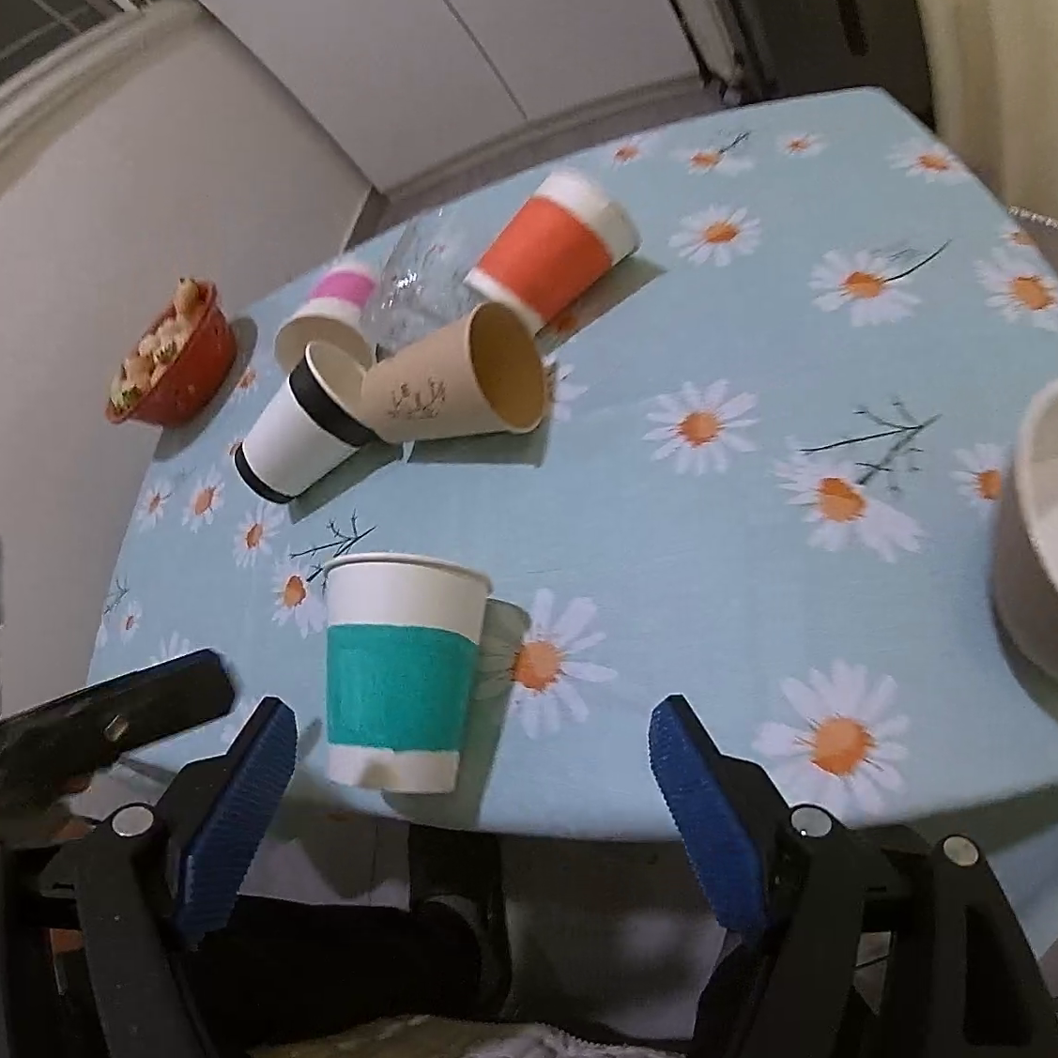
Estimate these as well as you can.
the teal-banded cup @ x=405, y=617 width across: 2.3 in
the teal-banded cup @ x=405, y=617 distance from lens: 8.6 in
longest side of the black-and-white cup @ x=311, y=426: 4.1 in
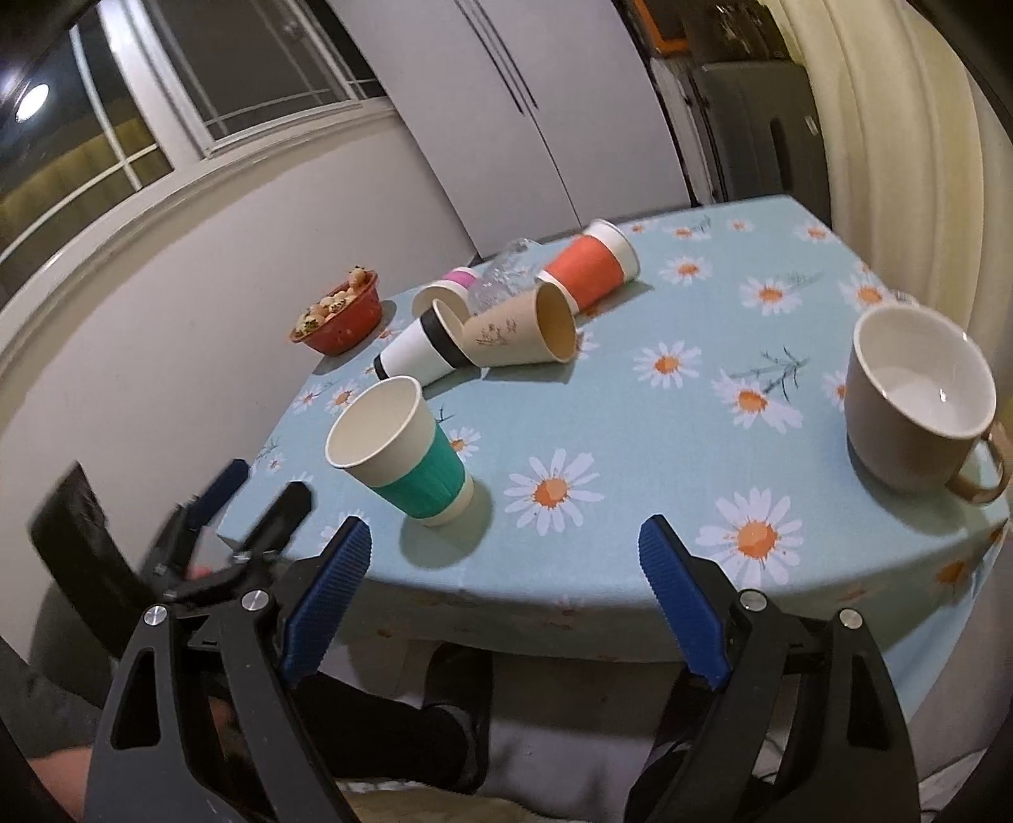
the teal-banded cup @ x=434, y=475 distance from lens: 9.5 in
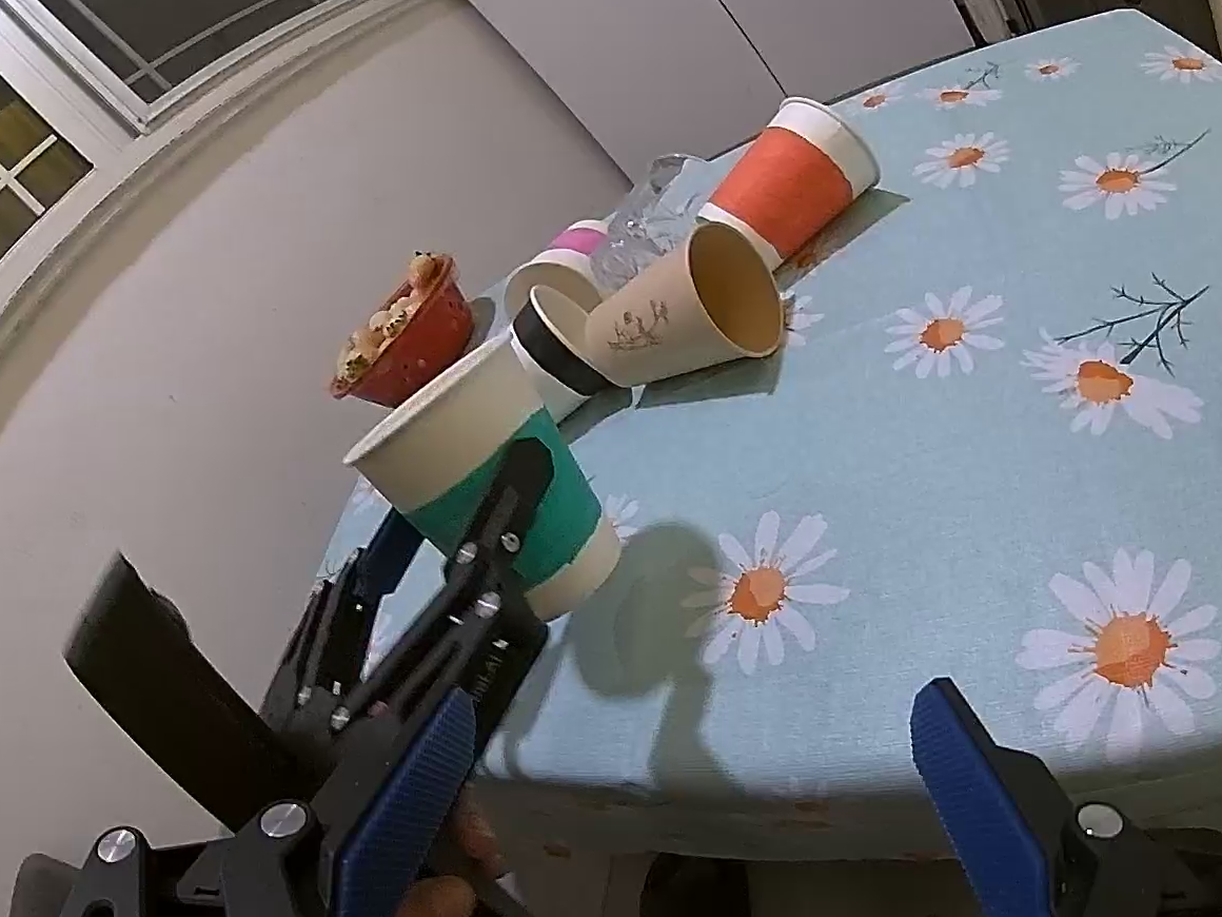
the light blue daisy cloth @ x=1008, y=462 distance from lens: 7.9 in
